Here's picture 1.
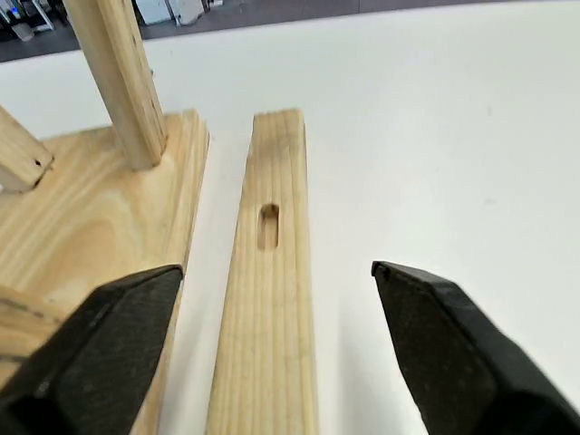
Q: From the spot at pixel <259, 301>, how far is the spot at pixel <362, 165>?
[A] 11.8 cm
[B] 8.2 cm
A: [A] 11.8 cm
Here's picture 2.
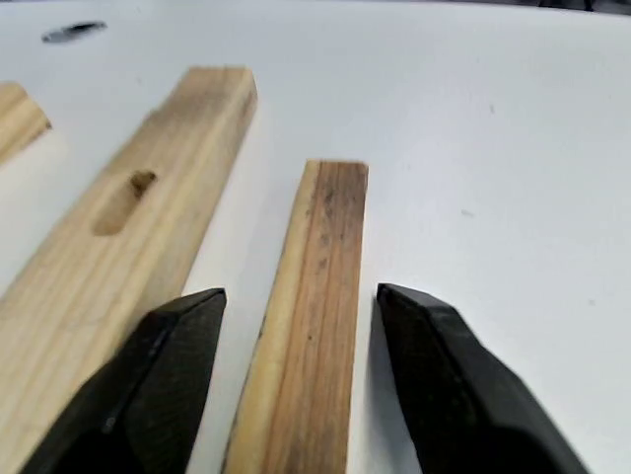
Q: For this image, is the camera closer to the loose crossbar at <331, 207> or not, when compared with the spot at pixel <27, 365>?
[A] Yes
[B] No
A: [B] No
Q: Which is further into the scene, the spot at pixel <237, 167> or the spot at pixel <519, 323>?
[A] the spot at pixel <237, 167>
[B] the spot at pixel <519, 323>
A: [A] the spot at pixel <237, 167>
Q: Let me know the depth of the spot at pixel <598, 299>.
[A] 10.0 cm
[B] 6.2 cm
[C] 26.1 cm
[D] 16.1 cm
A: [A] 10.0 cm
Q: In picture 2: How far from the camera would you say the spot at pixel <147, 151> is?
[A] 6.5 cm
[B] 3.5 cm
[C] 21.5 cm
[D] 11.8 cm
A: [D] 11.8 cm
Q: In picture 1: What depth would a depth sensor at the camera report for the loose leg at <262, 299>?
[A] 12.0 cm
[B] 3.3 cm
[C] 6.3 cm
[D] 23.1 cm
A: [A] 12.0 cm
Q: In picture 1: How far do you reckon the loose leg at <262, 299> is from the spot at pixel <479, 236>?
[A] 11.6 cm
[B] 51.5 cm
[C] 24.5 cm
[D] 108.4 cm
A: [A] 11.6 cm
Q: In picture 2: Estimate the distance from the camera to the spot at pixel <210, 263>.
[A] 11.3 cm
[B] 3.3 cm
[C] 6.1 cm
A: [A] 11.3 cm
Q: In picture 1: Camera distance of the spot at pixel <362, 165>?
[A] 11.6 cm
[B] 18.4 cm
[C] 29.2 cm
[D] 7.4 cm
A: [B] 18.4 cm
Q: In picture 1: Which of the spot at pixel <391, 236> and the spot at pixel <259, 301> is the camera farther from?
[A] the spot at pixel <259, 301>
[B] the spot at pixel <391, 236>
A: [B] the spot at pixel <391, 236>
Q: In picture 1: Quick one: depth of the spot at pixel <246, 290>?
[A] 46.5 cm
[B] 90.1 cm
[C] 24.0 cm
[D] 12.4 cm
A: [D] 12.4 cm
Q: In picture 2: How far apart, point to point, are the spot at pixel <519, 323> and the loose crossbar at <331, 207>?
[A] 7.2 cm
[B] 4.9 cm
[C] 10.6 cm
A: [A] 7.2 cm
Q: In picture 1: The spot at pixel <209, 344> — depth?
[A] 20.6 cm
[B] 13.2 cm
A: [B] 13.2 cm
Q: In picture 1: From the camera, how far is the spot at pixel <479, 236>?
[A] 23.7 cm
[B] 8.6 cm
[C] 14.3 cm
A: [C] 14.3 cm
